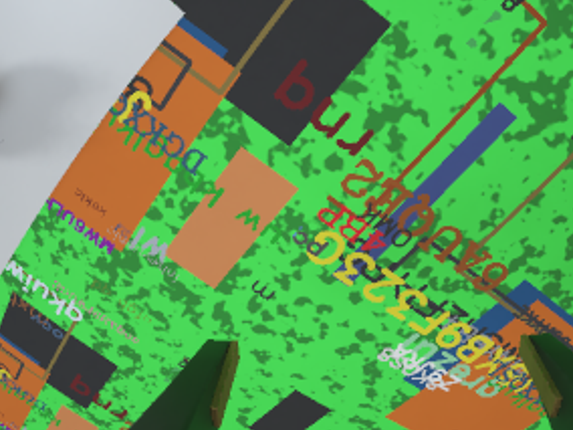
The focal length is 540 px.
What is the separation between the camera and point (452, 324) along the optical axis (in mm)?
164

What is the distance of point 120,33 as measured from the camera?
13.5 centimetres

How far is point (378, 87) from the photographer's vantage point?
13.1cm

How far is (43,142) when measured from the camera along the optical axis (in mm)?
156

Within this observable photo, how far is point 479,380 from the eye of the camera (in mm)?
175
